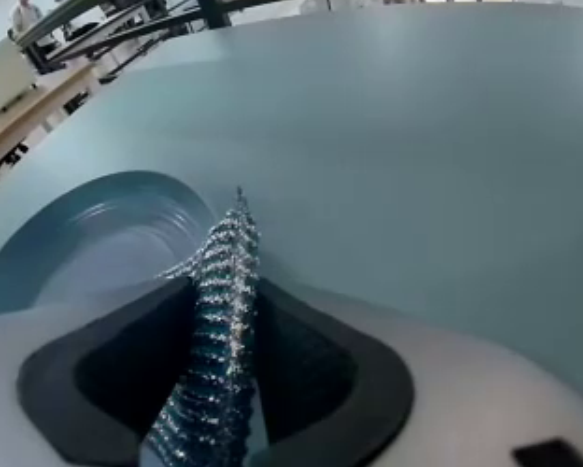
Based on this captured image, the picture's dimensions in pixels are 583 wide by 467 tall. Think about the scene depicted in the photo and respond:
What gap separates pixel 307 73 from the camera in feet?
1.044

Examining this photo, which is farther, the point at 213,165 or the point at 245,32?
the point at 245,32

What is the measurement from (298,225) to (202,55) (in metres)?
0.445

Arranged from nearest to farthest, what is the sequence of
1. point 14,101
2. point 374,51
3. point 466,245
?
point 466,245 → point 374,51 → point 14,101

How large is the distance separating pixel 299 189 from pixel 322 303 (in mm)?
141

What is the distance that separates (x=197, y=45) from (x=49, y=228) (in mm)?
496

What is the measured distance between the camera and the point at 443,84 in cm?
25.5

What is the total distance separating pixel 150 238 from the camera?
0.211 m

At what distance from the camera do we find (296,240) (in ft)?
0.654

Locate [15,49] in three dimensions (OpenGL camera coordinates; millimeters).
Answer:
(-1180, 724, -665)

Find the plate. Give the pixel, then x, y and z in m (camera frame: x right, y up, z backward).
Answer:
(86, 238), at (-0.183, -0.015, -0.221)

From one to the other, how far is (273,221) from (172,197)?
8.1cm

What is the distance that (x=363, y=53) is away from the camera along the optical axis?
12.64 inches

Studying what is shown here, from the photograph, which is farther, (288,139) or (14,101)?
(14,101)

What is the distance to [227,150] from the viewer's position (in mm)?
267

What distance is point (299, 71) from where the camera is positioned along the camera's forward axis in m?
0.326

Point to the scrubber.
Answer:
[213, 357]

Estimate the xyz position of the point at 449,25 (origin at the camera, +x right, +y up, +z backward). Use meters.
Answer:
(0.245, 0.271, -0.321)

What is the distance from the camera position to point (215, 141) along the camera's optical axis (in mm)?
279
